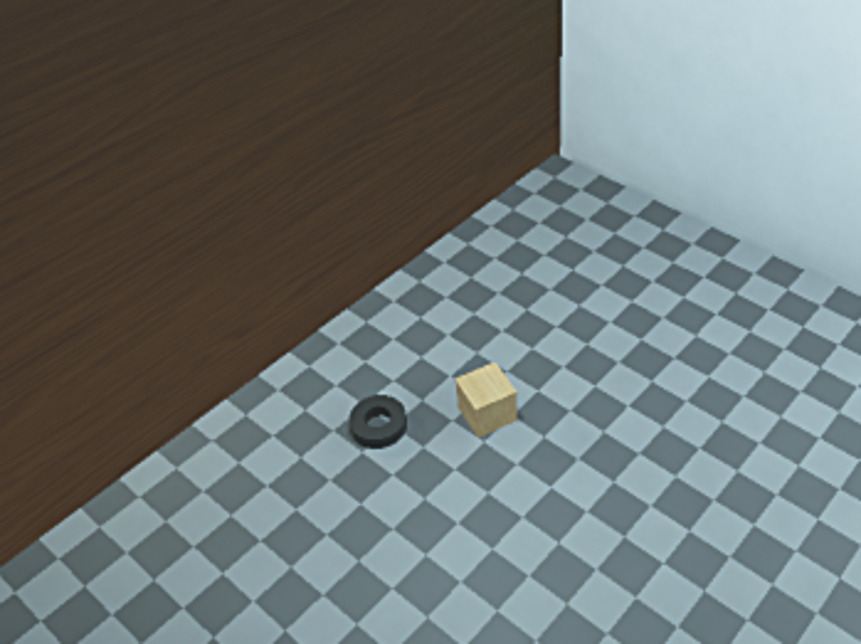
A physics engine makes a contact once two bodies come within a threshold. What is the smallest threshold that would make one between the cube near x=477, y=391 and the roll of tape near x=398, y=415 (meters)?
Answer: 0.06
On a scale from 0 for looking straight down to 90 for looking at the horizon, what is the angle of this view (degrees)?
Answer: 45
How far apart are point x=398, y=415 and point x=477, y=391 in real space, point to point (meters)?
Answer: 0.10
